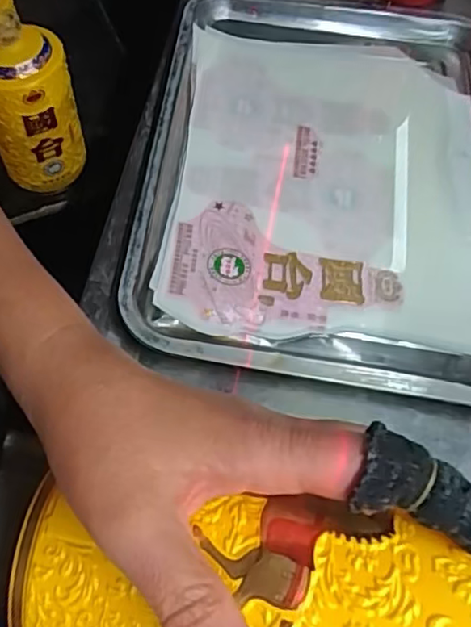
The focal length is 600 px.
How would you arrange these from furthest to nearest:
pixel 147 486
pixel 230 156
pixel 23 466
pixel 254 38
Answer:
pixel 254 38, pixel 230 156, pixel 23 466, pixel 147 486

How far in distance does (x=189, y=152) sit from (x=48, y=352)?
26.5cm

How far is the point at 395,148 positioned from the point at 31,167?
1.128 feet

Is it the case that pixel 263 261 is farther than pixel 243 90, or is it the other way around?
pixel 243 90

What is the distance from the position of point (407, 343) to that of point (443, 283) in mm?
53

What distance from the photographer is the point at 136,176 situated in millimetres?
421

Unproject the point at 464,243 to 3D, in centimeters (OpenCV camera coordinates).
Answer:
(14.9, -4.9, 42.6)

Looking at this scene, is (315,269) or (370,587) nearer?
(370,587)

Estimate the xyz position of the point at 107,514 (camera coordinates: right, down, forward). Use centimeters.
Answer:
(-3.9, 5.9, 18.1)

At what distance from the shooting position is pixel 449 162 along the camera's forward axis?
0.462 m

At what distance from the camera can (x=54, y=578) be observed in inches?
8.10

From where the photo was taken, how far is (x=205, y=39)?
1.607 ft

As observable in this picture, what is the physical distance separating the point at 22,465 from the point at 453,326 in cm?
26.9

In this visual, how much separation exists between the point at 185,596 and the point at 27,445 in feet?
0.498

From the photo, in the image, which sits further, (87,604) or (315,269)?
(315,269)

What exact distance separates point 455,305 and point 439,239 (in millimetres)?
52

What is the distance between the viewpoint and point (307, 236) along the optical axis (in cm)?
41.5

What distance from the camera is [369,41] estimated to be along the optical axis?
522mm

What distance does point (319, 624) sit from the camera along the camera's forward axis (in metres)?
0.192

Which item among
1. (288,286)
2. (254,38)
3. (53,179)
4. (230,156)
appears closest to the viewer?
(288,286)

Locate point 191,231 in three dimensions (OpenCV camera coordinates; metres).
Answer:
(-0.032, -0.057, 0.403)

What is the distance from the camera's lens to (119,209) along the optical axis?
404mm

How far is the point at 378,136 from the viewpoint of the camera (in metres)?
0.463
